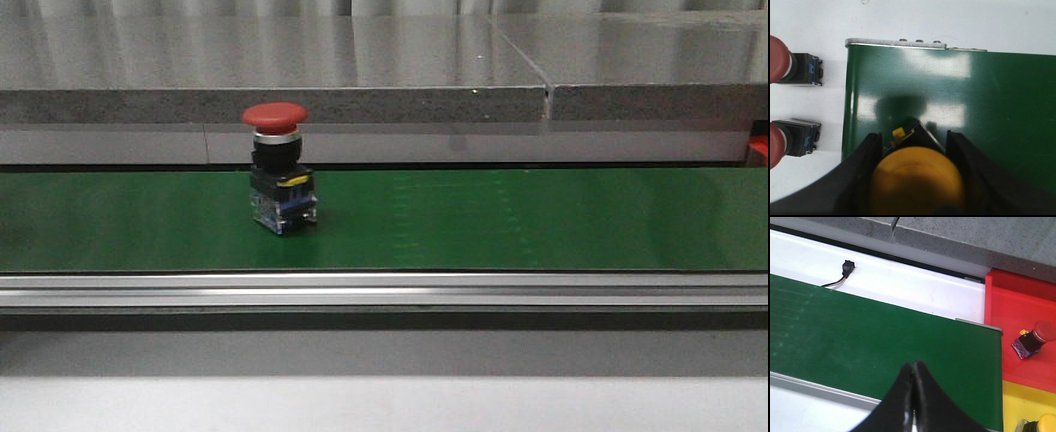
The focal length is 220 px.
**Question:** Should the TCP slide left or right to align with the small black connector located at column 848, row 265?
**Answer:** left

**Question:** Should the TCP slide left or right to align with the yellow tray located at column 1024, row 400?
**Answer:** right

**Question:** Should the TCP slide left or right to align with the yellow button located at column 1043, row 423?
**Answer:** right

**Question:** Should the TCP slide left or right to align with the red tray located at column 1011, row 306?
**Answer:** right

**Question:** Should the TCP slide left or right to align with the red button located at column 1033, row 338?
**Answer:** right

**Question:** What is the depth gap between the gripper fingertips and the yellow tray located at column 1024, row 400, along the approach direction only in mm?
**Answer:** 194

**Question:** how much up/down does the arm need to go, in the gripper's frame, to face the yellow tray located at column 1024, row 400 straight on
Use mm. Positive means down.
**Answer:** 179

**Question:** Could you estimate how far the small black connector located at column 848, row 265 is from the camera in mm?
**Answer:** 470

